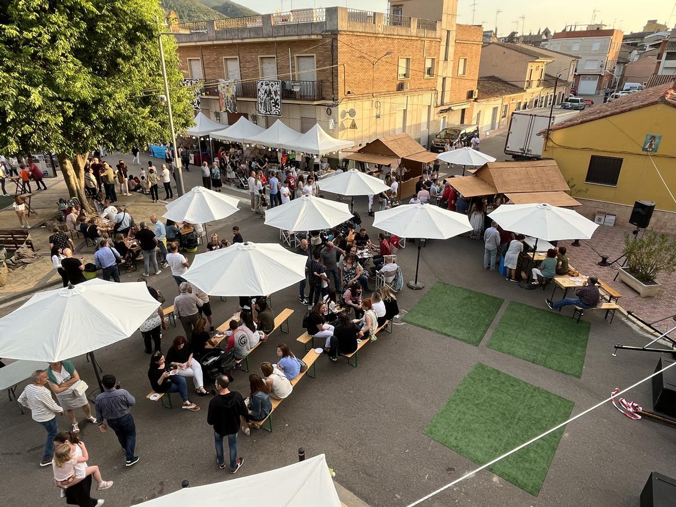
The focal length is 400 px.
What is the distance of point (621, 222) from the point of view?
53.7 ft

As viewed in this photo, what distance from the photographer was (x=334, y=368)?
8.37 meters

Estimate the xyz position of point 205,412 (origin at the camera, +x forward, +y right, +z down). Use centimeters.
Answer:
(718, -240, 287)

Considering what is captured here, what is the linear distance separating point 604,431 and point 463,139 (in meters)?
26.2

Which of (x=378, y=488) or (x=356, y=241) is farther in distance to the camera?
(x=356, y=241)

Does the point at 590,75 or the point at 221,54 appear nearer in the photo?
the point at 221,54

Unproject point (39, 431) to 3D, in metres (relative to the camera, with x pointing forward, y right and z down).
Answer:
(6.78, -5.11, 3.05)

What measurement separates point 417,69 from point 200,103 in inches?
628

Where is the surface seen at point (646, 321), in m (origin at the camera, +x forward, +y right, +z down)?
(10.01, 7.78, 1.73)

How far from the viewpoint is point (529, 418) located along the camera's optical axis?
23.3 feet

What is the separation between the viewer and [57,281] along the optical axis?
11.8 m

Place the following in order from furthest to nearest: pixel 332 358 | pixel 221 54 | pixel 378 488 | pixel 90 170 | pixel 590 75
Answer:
pixel 590 75 → pixel 221 54 → pixel 90 170 → pixel 332 358 → pixel 378 488

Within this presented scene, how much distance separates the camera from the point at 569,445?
6.59 metres

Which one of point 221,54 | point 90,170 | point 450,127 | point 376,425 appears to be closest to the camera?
point 376,425

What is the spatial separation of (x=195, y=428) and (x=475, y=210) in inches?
481

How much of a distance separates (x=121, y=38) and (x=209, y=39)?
49.2ft

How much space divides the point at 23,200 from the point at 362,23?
18.3 metres

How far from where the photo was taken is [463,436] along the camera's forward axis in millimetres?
6711

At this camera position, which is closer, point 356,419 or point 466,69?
point 356,419

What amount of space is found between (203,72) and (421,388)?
2837 cm

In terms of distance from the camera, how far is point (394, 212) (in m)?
11.1

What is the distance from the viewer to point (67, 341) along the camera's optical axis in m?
5.75

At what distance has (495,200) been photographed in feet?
52.1
